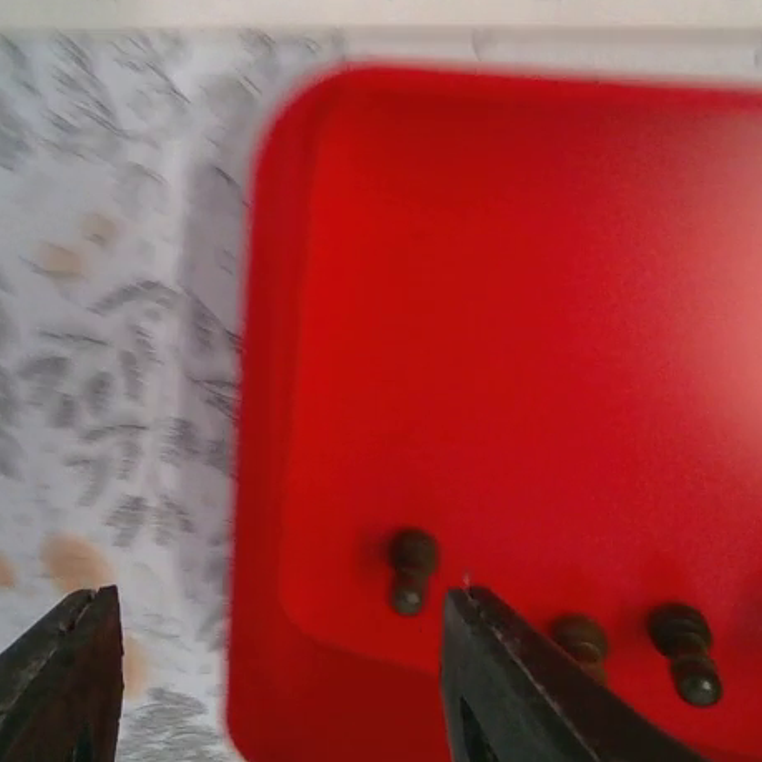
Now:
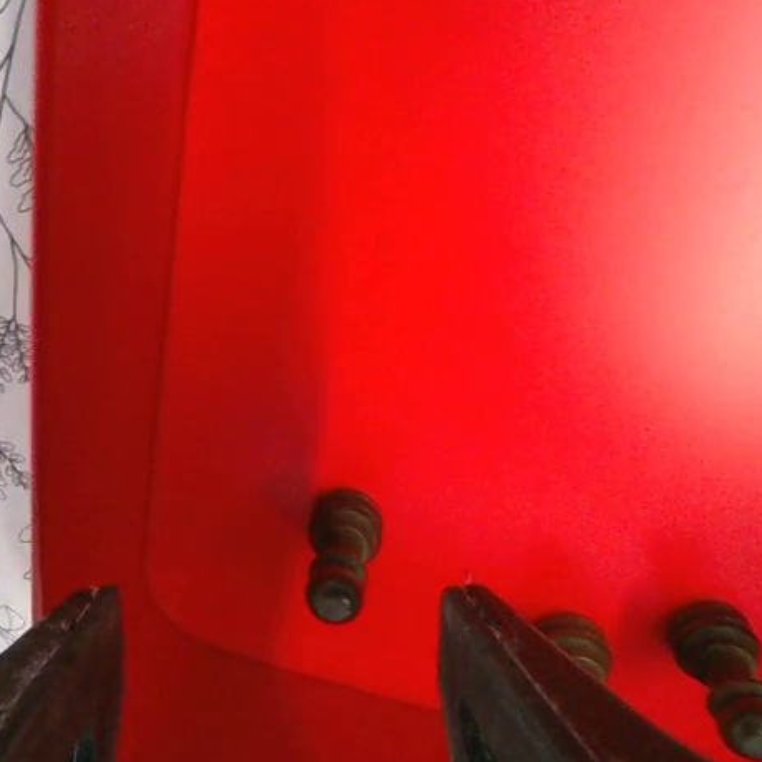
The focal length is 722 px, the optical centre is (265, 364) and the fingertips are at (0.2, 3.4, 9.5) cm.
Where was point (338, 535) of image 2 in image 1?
[410, 559]
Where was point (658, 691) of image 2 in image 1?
[638, 666]
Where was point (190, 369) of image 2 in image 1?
[304, 450]
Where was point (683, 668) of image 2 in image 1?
[657, 649]
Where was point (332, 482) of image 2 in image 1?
[405, 523]
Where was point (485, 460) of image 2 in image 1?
[511, 505]
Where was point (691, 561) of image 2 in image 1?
[665, 574]
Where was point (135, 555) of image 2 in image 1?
[269, 579]
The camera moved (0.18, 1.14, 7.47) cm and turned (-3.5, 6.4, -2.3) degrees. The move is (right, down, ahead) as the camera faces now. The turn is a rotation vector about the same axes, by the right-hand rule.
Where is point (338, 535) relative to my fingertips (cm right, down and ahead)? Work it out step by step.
Match in image 1: (410, 559)
Lens distortion: small
Corrected for the turn = (410, 559) rotated by (3.5, -6.4, 2.3) degrees = (319, 514)
Disparity in y = 514 - 535 = -21 px
Pixels from centre = 514 - 364 = 150 px
Depth = (focal length * move down - pixels from centre * move ahead) / disparity = (722 * 1.14 - 150 * 7.47) / (-21) = (823.08 - 1120.5) / (-21) = -297.42 / (-21) = 14.2 cm
Right of the camera = (x - centre x) * depth / focal length = (338 - 265) * 14.2 / 722 = 1.4 cm
Down from the camera = (y - centre y) * depth / focal length = (535 - 364) * 14.2 / 722 = 3.4 cm
Offset = (right, down, depth) - fingertips = (1.4, 3.4, 14.2) - (0.2, 3.4, 9.5) = (1.2, 0.0, 4.7) cm
Would the fingertips close on that exact spot? no
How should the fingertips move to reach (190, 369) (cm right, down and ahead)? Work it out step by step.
Match in image 1: (304, 450)
Lens distortion: small
Corrected for the turn = (304, 450) rotated by (3.5, -6.4, 2.3) degrees = (221, 405)
Disparity in y = 405 - 369 = 36 px
Pixels from centre = 405 - 364 = 41 px
Depth = (focal length * move down - pixels from centre * move ahead) / disparity = (722 * 1.14 - 41 * 7.47) / 36 = (823.08 - 306.27) / 36 = 516.81 / 36 = 14.4 cm
Right of the camera = (x - centre x) * depth / focal length = (190 - 265) * 14.4 / 722 = -1.5 cm
Down from the camera = (y - centre y) * depth / focal length = (369 - 364) * 14.4 / 722 = 0.1 cm
Offset = (right, down, depth) - fingertips = (-1.5, 0.1, 14.4) - (0.2, 3.4, 9.5) = (-1.7, -3.3, 4.9) cm
Would the fingertips close on that exact spot? no
